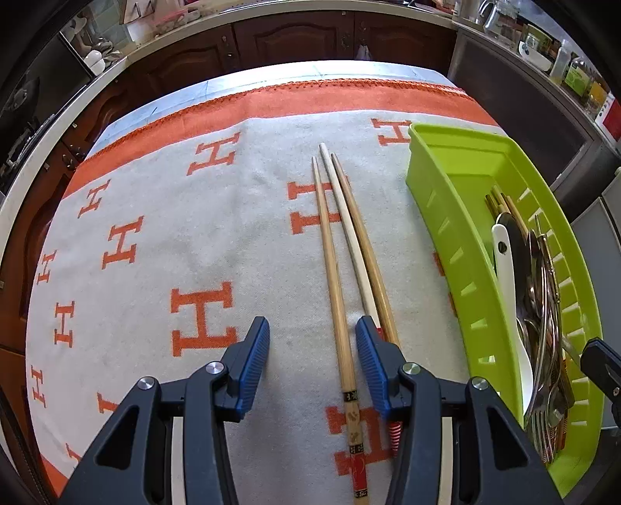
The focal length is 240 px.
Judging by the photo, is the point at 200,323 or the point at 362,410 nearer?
the point at 362,410

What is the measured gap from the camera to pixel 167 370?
11.9 cm

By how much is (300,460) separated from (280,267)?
11.5cm

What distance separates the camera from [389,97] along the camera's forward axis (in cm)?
22.5

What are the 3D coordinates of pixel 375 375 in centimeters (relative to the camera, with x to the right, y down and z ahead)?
(2.5, 4.3, 8.2)

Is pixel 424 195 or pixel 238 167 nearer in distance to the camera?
pixel 424 195

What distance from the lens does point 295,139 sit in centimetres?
19.1

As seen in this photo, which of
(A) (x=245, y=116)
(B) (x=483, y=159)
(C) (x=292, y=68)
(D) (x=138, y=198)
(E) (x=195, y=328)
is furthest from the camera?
(C) (x=292, y=68)

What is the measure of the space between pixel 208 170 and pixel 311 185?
0.093 m

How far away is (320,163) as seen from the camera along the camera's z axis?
178 mm

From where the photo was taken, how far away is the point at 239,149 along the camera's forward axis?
0.625ft

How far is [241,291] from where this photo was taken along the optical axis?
0.138 metres

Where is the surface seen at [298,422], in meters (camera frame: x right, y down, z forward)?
(-0.006, 0.084, 0.107)

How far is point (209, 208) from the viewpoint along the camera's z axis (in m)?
0.166

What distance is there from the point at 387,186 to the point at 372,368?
0.429ft

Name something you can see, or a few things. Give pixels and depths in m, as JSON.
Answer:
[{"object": "green tray", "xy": [439, 202], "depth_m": 0.124}, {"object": "blanket", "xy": [155, 218], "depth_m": 0.167}]

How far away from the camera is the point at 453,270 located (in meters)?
0.124

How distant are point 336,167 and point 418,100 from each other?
184 millimetres
